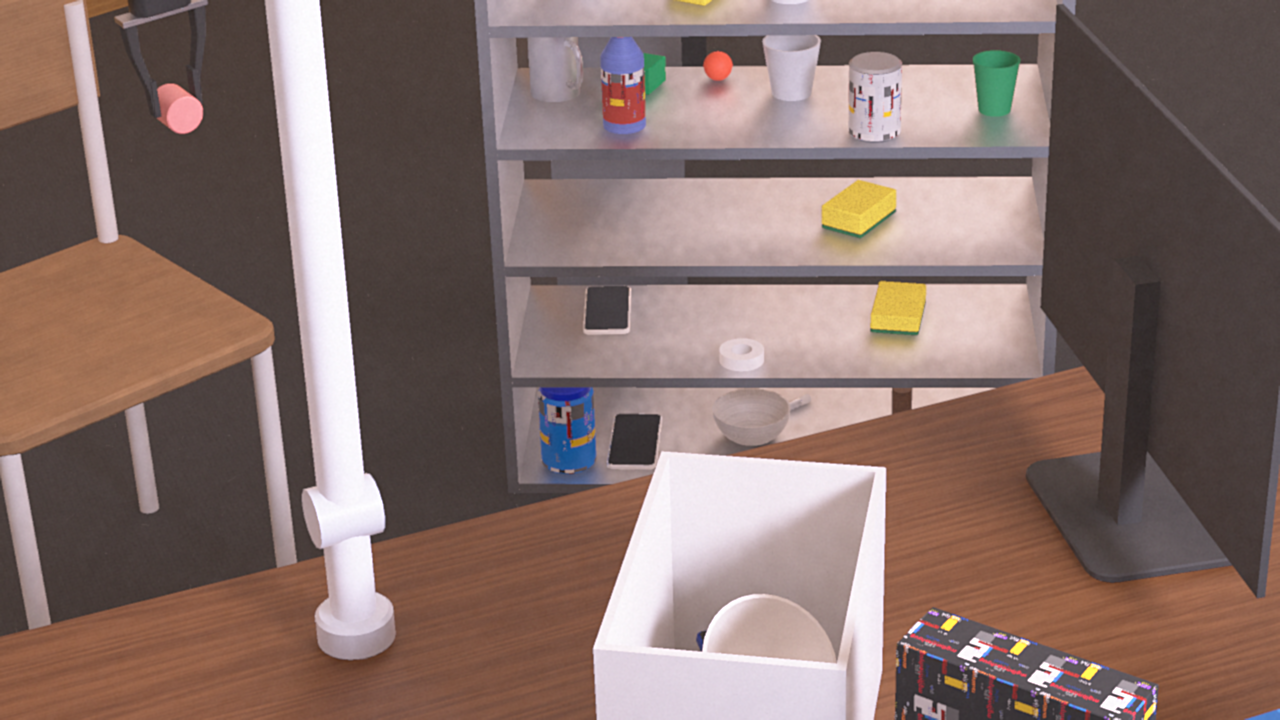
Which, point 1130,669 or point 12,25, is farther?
point 12,25

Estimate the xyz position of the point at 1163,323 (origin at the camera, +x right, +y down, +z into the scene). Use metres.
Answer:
(0.495, -0.035, 2.361)

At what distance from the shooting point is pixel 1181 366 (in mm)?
2330

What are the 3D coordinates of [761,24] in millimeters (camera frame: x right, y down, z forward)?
(166, -459, 3414)

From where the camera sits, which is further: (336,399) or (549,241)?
(549,241)

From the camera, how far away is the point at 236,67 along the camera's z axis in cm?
532.3

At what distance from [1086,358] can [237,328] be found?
1248 millimetres

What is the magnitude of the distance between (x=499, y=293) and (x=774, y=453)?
1.081 meters

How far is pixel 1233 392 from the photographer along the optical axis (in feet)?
7.274

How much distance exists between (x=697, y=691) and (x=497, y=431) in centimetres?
202.4

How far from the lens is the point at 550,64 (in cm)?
363.9

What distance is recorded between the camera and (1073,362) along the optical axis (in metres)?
4.106

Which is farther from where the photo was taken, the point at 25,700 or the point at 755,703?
the point at 25,700

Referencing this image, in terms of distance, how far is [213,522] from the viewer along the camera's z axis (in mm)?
3766

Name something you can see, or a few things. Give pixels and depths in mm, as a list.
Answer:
- monitor [1158, 331]: 2376 mm

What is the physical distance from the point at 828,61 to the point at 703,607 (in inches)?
121.84

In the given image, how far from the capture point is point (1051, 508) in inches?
98.81

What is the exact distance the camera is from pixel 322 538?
7.442ft
